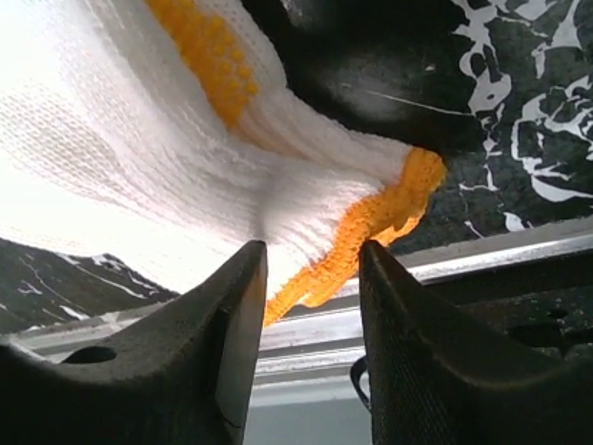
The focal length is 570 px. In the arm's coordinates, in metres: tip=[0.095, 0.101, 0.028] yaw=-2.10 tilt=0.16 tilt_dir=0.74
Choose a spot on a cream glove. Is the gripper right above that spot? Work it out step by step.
Cream glove: pixel (78, 95)
Where the gripper would land: (313, 253)
Gap right in the image ≈ -0.051 m
Gap up in the image ≈ 0.047 m
Image right, in the arm's axes = (cos(yaw), sin(yaw)) = (cos(-2.10), sin(-2.10)) = (-0.505, -0.863)
Image up, in the arm's axes = (-sin(yaw), cos(yaw)) = (0.863, -0.505)
Move = gap right * image right + gap up * image up = -0.051 * (-0.505, -0.863) + 0.047 * (0.863, -0.505) = (0.066, 0.020) m
Goal = tip + move = (0.095, 0.101) + (0.066, 0.020) = (0.161, 0.121) m
Length of the move = sqrt(0.066^2 + 0.020^2) = 0.069 m
Lined up (within 0.02 m)? 0.069 >= 0.02, so no
